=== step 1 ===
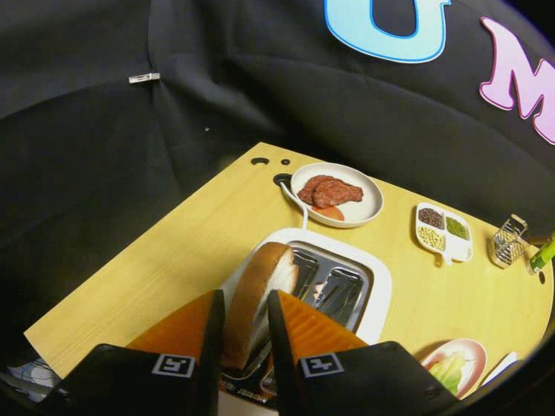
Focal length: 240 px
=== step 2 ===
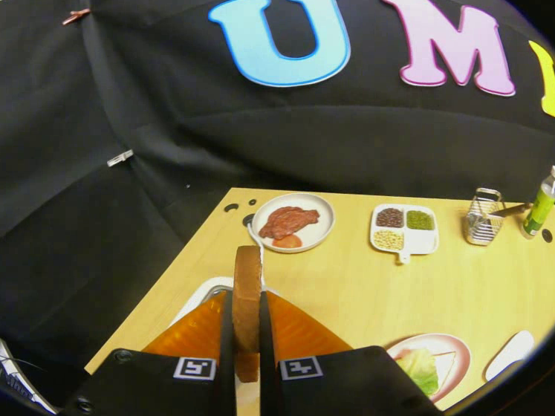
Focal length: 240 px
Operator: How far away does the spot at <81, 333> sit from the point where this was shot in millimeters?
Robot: ~525 mm
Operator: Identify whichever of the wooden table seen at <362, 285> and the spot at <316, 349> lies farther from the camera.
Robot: the wooden table seen at <362, 285>
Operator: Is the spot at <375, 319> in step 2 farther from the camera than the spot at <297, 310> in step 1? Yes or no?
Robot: yes
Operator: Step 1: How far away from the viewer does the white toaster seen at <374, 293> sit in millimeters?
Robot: ~176 mm
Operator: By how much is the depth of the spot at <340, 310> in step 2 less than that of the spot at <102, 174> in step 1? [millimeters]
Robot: 125 mm
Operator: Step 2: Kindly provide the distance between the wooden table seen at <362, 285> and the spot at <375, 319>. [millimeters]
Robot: ~90 mm
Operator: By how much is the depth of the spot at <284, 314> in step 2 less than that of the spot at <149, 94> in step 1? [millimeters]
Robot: 438 mm
